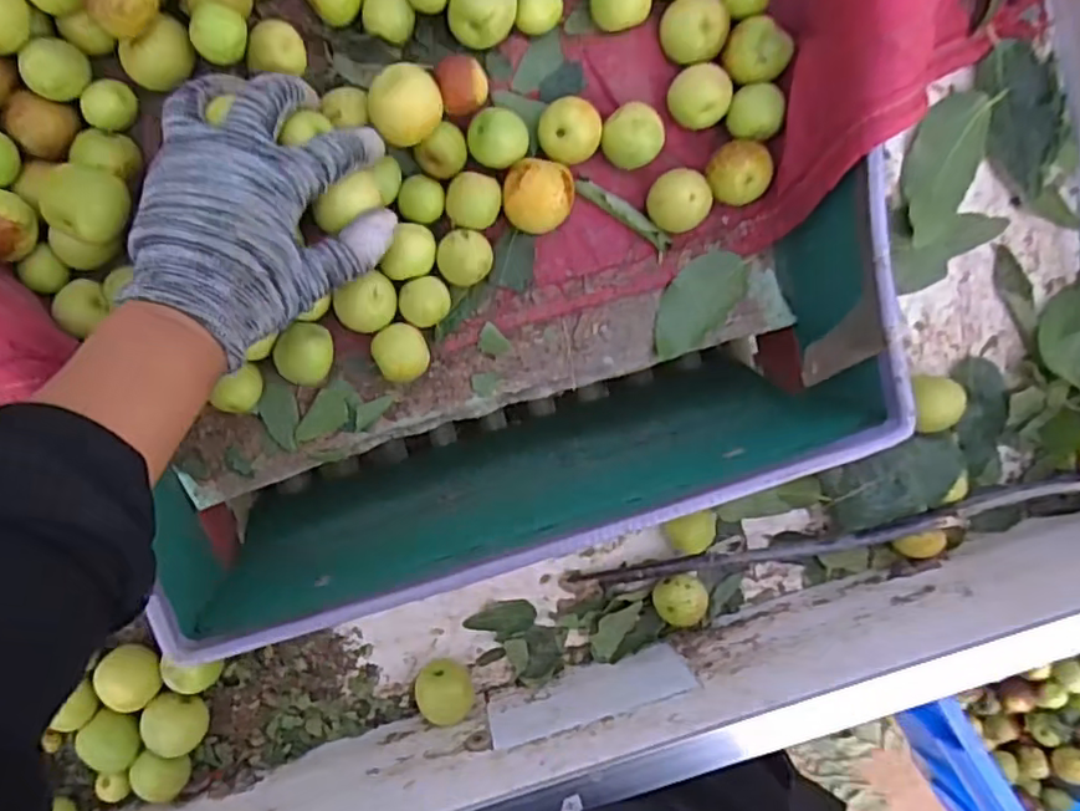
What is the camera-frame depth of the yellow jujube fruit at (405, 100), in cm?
38.0
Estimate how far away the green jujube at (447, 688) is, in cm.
45.7
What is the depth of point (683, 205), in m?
0.40
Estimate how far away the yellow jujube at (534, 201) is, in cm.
40.7
